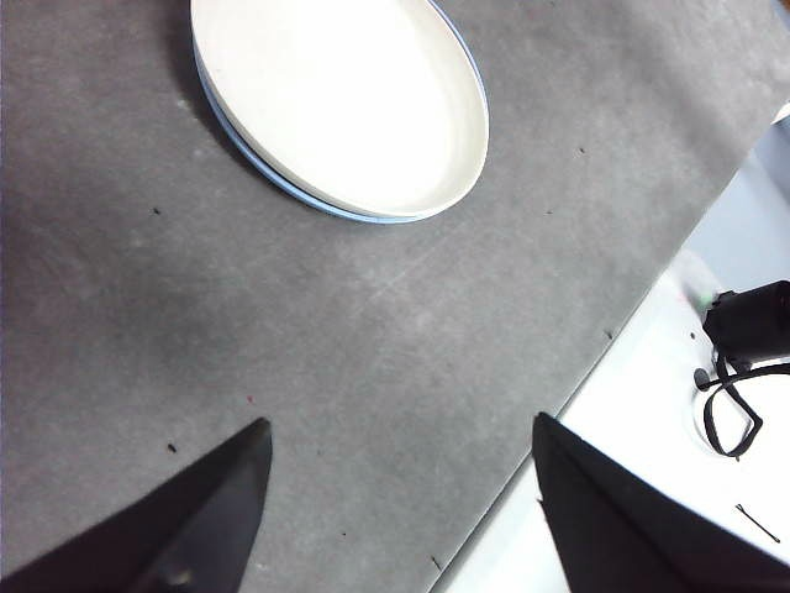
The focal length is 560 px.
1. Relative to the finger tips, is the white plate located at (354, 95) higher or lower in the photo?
higher
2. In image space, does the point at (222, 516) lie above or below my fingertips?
below
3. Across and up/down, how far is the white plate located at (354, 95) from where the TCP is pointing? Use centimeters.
left by 3.4 and up by 6.6
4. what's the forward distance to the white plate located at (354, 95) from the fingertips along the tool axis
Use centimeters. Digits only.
29.7
